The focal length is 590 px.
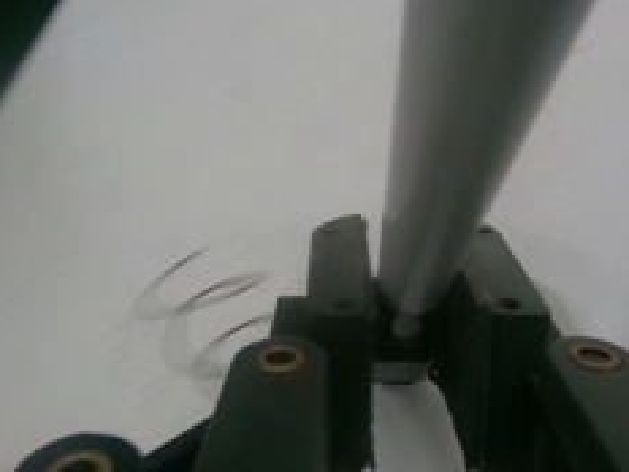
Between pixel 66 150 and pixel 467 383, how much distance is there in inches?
7.06

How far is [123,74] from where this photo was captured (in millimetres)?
212

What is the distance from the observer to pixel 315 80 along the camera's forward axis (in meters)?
0.162

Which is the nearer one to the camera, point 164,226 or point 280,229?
point 280,229

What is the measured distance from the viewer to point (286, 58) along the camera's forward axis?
17.2 cm

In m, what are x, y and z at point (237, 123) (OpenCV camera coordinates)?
(-0.022, -0.032, 0.171)

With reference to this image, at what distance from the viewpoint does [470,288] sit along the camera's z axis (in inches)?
3.09

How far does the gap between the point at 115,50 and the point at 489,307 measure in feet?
0.631

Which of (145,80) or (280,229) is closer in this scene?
(280,229)

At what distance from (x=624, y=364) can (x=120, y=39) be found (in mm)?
208

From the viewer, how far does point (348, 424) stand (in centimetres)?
7.7

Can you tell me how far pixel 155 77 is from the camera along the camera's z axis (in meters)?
0.201

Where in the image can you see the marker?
(481, 71)

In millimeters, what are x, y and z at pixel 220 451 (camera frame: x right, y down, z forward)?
(-9, 21, 57)

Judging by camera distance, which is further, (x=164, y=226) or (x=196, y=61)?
(x=196, y=61)

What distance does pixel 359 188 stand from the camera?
13.8 cm

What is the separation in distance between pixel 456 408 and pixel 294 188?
0.081 m

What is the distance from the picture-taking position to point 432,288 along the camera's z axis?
0.080 m
